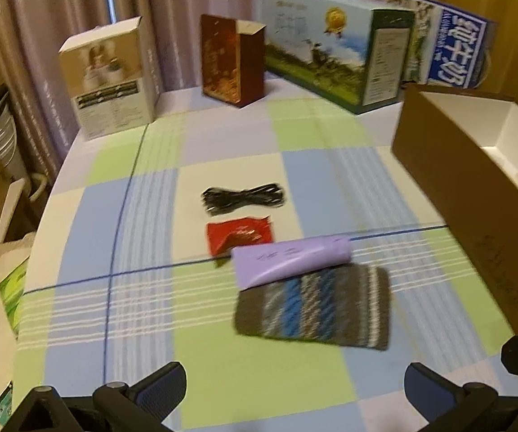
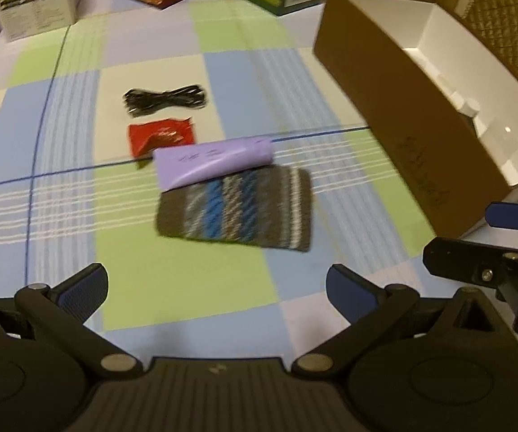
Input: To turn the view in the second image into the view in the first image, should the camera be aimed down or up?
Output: up
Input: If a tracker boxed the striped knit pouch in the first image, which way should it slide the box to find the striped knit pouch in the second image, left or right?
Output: left
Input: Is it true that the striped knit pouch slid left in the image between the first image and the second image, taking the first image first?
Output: yes
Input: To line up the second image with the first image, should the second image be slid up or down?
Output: down
